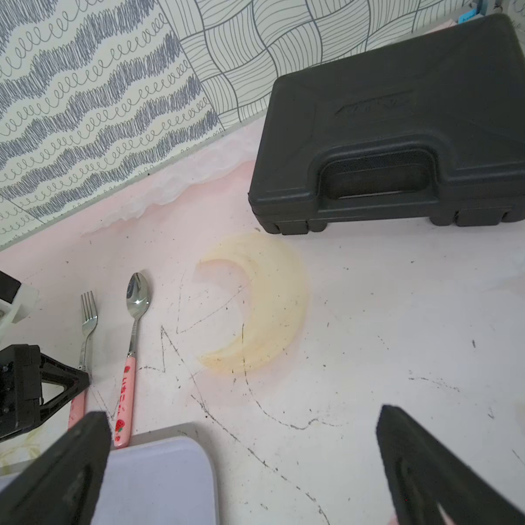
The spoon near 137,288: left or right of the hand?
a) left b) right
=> a)
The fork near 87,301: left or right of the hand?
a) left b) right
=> a)
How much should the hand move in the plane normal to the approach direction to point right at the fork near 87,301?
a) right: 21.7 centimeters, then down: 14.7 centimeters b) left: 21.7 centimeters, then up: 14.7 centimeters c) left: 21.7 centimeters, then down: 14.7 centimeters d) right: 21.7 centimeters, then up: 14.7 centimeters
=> c)
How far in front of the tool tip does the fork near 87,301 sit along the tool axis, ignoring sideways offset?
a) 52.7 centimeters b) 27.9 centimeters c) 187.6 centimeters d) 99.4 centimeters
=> b)
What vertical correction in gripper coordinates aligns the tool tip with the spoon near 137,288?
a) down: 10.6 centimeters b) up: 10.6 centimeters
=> a)
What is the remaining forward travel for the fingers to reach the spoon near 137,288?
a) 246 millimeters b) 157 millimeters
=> a)
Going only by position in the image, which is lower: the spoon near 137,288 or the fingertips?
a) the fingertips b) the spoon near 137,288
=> a)
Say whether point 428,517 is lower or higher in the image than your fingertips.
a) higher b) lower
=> b)
